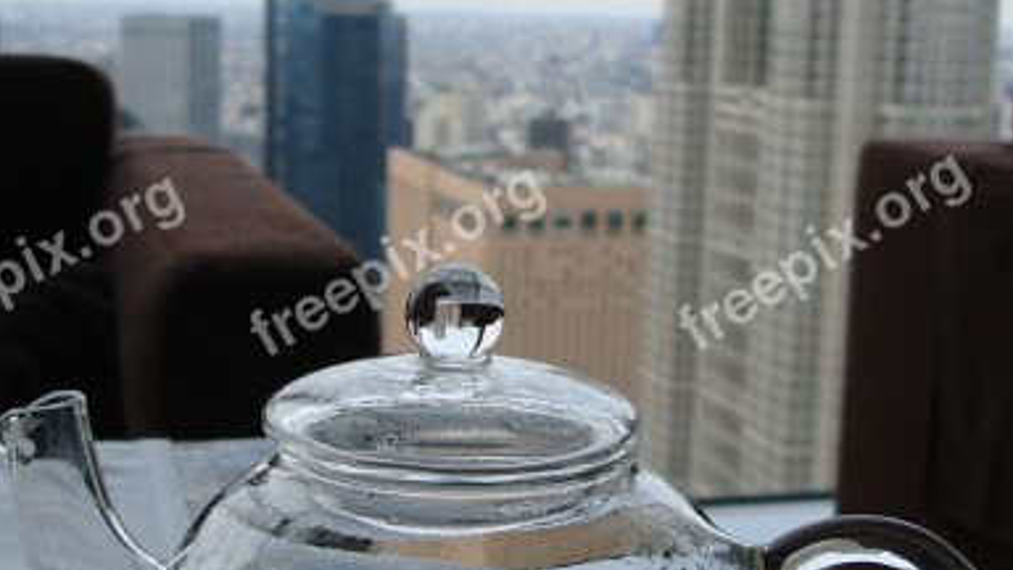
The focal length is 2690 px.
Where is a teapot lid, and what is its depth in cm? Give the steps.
Location: (452, 405)
Opposite edges: (270, 402), (631, 407)
Span in pixels = √((631 − 270)² + (407 − 402)²) = 361 px
Physical span ≈ 7.4 cm
Distance from the camera = focal length × physical span / span in pixels = 2690 × 7.4 / 361 = 55.1 cm
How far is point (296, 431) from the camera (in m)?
0.544
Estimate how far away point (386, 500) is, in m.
0.532
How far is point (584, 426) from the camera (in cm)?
55.0
